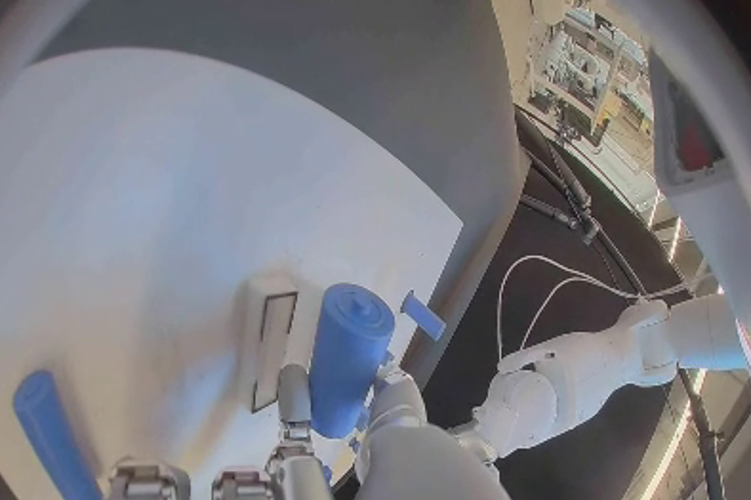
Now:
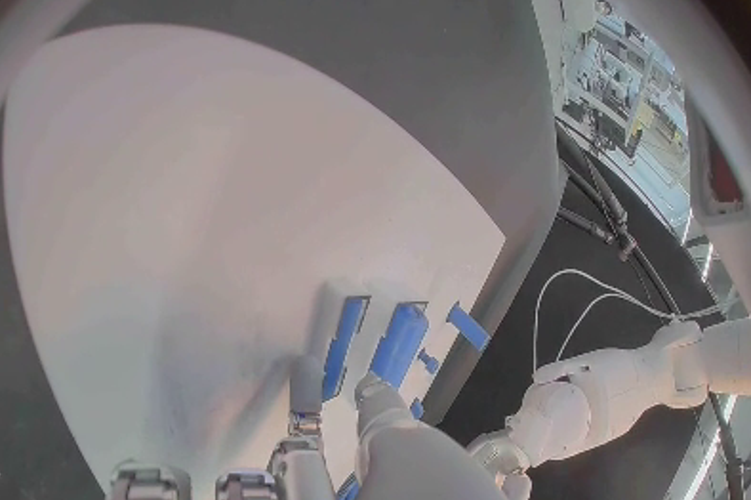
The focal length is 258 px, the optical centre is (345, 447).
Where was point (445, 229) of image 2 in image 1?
[390, 215]
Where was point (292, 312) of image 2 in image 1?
[212, 316]
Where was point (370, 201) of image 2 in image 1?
[295, 187]
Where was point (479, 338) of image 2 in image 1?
[436, 329]
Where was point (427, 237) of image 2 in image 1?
[370, 224]
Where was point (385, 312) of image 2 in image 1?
[322, 306]
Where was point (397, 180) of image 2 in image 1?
[327, 162]
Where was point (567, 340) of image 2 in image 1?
[531, 327]
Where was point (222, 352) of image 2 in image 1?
[137, 368]
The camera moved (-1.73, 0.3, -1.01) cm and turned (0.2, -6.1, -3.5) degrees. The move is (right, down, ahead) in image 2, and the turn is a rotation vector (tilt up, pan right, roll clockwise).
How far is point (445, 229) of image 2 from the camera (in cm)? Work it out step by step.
In image 1: (390, 215)
Lens distortion: too large to triangulate
Estimated depth ≈ 14.8 cm
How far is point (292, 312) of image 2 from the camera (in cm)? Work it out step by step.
In image 1: (212, 316)
Lens distortion: too large to triangulate
Estimated depth ≈ 10.6 cm
